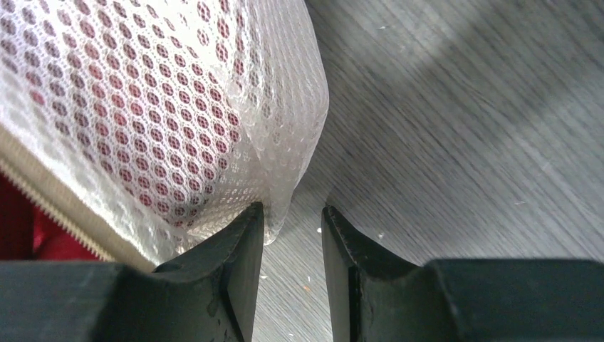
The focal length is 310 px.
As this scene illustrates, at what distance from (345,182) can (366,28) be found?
6.3 centimetres

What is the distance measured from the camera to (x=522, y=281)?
0.034 meters

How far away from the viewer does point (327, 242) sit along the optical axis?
117mm

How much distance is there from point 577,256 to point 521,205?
0.089 feet

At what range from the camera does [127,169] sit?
0.120m

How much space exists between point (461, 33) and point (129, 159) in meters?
0.126

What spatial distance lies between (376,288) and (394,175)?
0.086 metres

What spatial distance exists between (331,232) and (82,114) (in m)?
0.099

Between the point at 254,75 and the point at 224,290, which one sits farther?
the point at 254,75

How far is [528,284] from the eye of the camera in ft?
0.110

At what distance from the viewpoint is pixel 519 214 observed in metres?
0.113

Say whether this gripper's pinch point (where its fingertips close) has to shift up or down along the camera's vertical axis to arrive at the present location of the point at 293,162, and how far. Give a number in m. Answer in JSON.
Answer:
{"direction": "up", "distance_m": 0.024}

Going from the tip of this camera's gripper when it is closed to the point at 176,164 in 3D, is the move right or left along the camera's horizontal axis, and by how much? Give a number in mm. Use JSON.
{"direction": "left", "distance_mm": 46}

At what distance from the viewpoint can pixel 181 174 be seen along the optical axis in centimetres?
12.5

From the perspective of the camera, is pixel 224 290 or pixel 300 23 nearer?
pixel 224 290

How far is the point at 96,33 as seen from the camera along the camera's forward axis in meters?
0.105

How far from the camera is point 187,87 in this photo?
0.381 ft

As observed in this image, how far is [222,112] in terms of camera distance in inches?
4.70

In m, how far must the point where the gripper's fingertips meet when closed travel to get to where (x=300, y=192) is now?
0.011

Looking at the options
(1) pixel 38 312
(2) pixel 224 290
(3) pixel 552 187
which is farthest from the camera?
(3) pixel 552 187

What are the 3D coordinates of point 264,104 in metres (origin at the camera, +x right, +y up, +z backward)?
(-0.013, 0.027, -0.118)

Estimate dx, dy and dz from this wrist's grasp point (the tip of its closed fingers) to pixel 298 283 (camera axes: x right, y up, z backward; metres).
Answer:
(0.003, -0.046, -0.034)

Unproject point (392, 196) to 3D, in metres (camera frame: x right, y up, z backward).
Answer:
(0.040, -0.009, -0.132)

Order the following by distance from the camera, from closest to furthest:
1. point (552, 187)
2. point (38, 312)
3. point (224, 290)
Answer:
point (38, 312) → point (224, 290) → point (552, 187)

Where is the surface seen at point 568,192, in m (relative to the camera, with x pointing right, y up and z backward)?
(0.092, -0.006, -0.104)

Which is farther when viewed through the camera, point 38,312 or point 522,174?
point 522,174

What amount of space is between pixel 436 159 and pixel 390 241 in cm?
4.6
